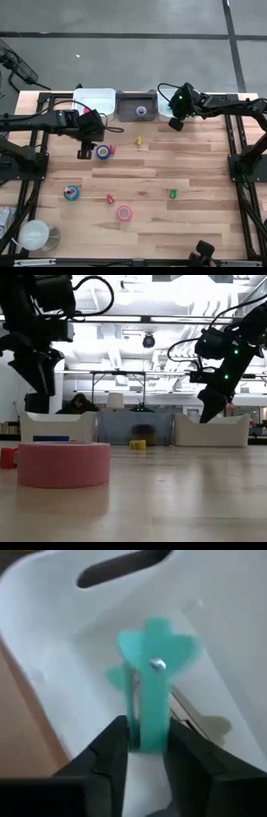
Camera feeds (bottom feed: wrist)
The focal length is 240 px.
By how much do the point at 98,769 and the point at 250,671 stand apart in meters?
0.14

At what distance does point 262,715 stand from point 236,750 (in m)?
0.03

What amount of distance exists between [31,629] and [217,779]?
4.20 inches

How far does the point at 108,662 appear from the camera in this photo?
16.7 centimetres

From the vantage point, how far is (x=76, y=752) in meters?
0.15

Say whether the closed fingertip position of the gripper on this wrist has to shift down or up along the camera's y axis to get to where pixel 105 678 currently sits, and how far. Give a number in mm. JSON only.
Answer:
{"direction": "up", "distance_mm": 22}

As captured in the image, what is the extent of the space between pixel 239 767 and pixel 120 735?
0.04 meters

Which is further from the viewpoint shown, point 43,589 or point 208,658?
point 208,658

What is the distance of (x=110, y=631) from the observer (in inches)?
6.74

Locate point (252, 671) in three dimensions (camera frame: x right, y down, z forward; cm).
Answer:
(8.1, -0.8, 16.5)

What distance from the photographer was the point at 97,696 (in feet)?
0.53

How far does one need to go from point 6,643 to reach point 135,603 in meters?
0.11

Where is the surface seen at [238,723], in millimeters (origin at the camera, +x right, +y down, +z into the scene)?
(80, 30, 186)

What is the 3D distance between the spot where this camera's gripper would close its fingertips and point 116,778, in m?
0.04

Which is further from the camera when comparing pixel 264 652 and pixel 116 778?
pixel 264 652

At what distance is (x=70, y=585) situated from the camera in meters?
0.11

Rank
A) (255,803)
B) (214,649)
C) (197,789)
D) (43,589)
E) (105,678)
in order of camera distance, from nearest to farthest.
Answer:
1. (255,803)
2. (197,789)
3. (43,589)
4. (105,678)
5. (214,649)

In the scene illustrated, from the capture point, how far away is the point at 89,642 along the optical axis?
0.17 meters

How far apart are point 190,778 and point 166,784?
10.3 centimetres

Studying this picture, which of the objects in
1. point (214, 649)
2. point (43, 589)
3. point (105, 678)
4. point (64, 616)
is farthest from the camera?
point (214, 649)

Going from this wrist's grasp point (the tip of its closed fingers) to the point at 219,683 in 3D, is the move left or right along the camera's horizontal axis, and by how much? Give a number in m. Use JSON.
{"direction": "right", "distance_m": 0.060}

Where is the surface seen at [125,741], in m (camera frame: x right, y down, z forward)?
(-0.003, 0.020, 0.083)

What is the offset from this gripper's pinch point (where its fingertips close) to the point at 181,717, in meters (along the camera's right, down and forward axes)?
(0.024, 0.003, 0.045)

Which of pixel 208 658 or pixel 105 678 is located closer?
pixel 105 678

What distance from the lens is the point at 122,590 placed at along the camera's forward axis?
14.2 cm

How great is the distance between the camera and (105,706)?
0.16 meters

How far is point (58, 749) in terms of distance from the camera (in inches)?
5.88
